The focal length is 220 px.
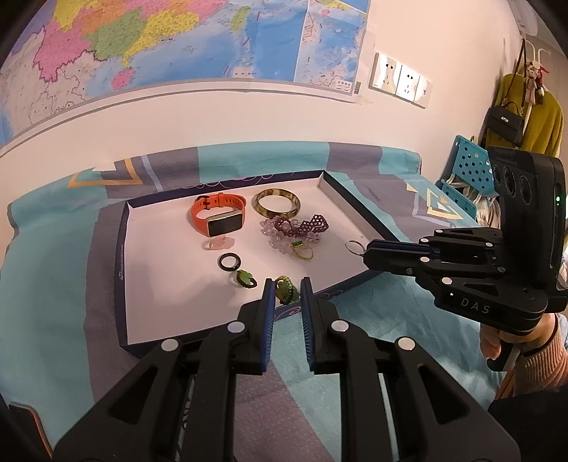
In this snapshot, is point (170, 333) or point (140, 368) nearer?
point (140, 368)

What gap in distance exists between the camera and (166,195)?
0.244 metres

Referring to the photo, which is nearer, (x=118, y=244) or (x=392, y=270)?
(x=392, y=270)

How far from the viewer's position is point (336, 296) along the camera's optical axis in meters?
0.208

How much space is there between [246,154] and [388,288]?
294mm

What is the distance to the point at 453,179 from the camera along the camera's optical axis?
0.719 meters

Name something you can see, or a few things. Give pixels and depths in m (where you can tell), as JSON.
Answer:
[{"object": "dark blue tray", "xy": [123, 249], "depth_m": 0.177}, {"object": "orange watch", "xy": [218, 213]}, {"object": "green beaded ring", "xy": [284, 290]}, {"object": "blue perforated crate", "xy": [465, 174], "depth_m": 0.649}, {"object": "black ring", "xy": [230, 262]}, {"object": "pink ring", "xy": [220, 243]}]

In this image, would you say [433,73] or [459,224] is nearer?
[459,224]

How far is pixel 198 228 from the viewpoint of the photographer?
235 millimetres

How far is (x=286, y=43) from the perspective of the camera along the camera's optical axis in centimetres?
25.7

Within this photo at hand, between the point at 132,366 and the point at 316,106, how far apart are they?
1.502 feet

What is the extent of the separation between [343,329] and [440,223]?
385 mm

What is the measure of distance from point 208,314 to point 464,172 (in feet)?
3.229

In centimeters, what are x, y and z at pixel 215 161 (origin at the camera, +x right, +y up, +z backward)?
(-11.4, 11.0, -32.9)

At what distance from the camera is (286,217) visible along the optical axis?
0.907ft

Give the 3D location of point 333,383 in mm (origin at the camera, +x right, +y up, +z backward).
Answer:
(39, -125, -143)

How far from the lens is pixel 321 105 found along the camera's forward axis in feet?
1.192

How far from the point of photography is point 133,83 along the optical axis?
20.1cm
